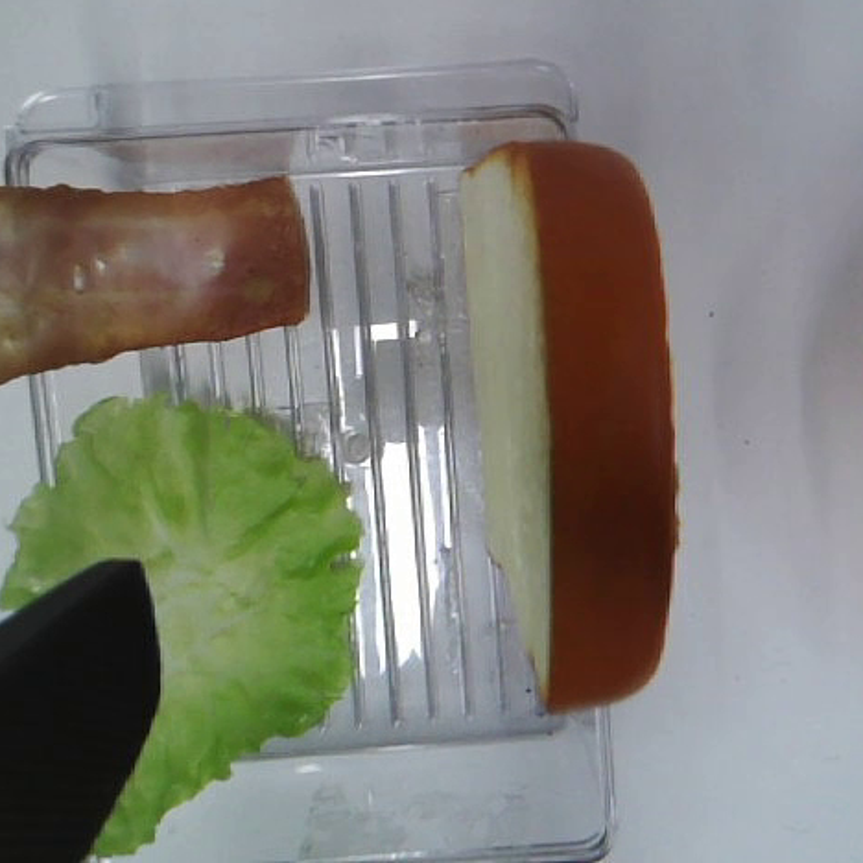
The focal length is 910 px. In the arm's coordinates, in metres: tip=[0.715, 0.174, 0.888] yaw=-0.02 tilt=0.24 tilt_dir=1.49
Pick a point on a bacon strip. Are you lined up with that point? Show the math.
Bacon strip: pixel (56, 277)
Going straight down, the gripper lands at: (517, 580)
Gap right in the image ≈ -0.109 m
Gap up in the image ≈ 0.042 m
Image right, in the arm's axes = (cos(yaw), sin(yaw)) = (cos(-0.02), sin(-0.02)) = (1.000, -0.020)
Image up, in the arm's axes = (-sin(yaw), cos(yaw)) = (0.020, 1.000)
Move = gap right × image right + gap up × image up = -0.109 × (1.000, -0.020) + 0.042 × (0.020, 1.000) = (-0.108, 0.044) m
Goal = tip + move = (0.715, 0.174) + (-0.108, 0.044) = (0.607, 0.218) m
Length of the move = √((-0.108)² + 0.044²) = 0.117 m
Lined up (within 0.02 m)? 0.117 ≥ 0.02, so no
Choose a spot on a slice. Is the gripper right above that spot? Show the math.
Slice: pixel (559, 231)
Going straight down, the gripper lands at: (517, 580)
Gap right in the image ≈ 0.005 m
Gap up in the image ≈ 0.052 m
Image right, in the arm's axes = (cos(yaw), sin(yaw)) = (cos(-0.02), sin(-0.02)) = (1.000, -0.020)
Image up, in the arm's axes = (-sin(yaw), cos(yaw)) = (0.020, 1.000)
Move = gap right × image right + gap up × image up = 0.005 × (1.000, -0.020) + 0.052 × (0.020, 1.000) = (0.006, 0.052) m
Goal = tip + move = (0.715, 0.174) + (0.006, 0.052) = (0.721, 0.226) m
Length of the move = √(0.006² + 0.052²) = 0.052 m
Lined up (within 0.02 m)? 0.052 ≥ 0.02, so no
